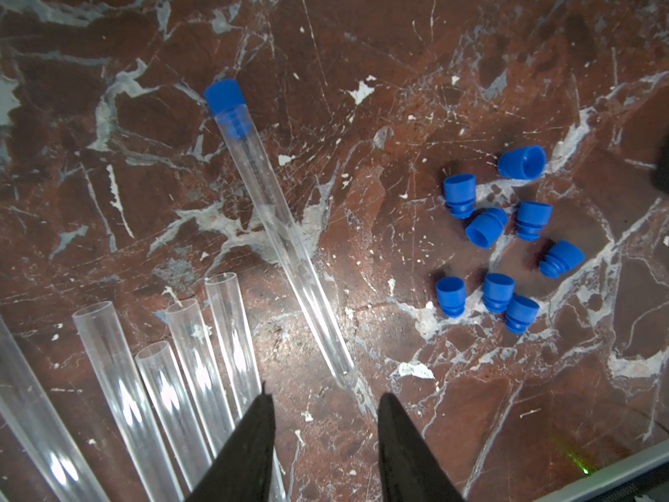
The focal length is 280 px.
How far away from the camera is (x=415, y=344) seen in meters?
0.180

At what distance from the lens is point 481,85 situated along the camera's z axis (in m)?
0.155

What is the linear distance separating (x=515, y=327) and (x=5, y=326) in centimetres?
27.4

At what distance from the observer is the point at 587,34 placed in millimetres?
163

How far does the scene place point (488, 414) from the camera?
0.207m

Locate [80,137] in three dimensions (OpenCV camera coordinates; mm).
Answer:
(-112, -47, 119)

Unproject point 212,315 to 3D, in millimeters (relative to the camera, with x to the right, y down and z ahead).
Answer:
(-65, 32, 147)

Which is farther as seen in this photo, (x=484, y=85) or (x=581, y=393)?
(x=581, y=393)

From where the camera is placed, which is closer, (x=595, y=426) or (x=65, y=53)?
(x=65, y=53)

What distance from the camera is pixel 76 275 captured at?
13.0 centimetres

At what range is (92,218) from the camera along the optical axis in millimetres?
126

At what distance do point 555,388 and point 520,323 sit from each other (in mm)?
81

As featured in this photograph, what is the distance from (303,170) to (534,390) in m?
0.222

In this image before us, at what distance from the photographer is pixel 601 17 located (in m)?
0.162

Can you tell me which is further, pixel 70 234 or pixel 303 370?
pixel 303 370

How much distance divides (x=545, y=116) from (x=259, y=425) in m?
0.207

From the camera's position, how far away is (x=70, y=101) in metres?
0.116
